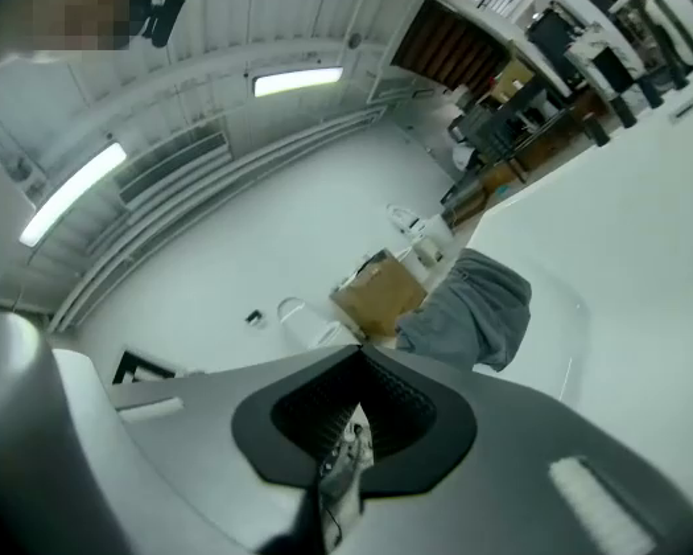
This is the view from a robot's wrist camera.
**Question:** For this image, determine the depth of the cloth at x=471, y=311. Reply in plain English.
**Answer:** The estimated depth of the cloth at x=471, y=311 from the camera is 0.426 m.

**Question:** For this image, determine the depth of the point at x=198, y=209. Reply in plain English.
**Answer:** The estimated depth of the point at x=198, y=209 from the camera is 2.105 m.

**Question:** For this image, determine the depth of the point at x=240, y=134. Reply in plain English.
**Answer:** The estimated depth of the point at x=240, y=134 from the camera is 1.943 m.

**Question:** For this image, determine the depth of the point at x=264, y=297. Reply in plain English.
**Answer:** The estimated depth of the point at x=264, y=297 from the camera is 2.223 m.

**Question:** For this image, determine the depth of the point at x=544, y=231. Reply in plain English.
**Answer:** The estimated depth of the point at x=544, y=231 from the camera is 0.439 m.

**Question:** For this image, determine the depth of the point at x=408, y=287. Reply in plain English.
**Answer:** The estimated depth of the point at x=408, y=287 from the camera is 1.844 m.

